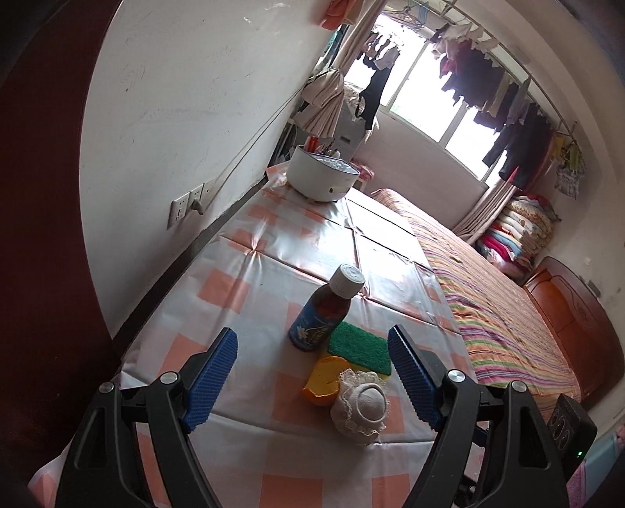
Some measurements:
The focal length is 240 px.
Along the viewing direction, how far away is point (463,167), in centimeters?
Roughly 232.2 cm.
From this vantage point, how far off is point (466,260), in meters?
Looks like 1.055 m.
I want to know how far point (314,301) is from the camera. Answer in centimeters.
The camera is 24.4 cm from point (314,301).
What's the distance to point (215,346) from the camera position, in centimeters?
Estimated at 9.4 cm.
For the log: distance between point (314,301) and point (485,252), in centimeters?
Around 292.0 cm.
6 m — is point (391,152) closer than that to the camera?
Yes.
